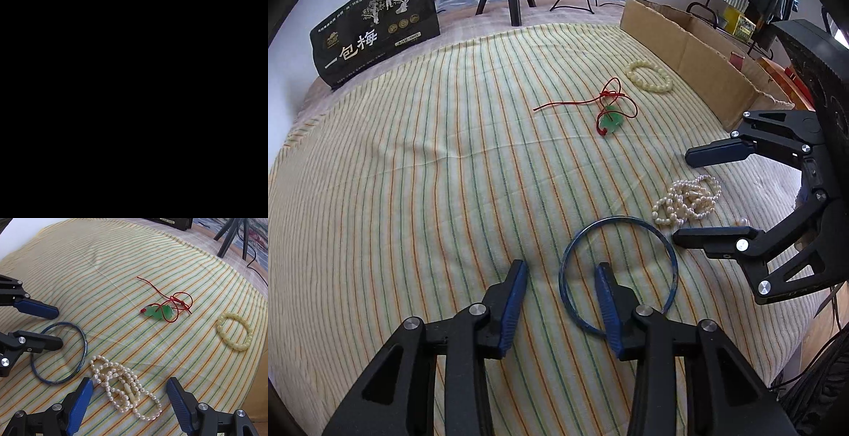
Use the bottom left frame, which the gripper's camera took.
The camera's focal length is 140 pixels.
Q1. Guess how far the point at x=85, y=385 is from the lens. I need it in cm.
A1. 9.1 centimeters

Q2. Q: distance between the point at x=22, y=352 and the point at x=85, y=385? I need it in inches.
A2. 2.6 inches

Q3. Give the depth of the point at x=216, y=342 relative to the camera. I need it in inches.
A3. 5.1 inches

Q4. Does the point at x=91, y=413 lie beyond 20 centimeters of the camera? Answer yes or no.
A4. no

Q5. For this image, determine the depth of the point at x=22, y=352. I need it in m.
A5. 0.090 meters

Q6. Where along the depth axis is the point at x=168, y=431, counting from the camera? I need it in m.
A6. 0.088 meters

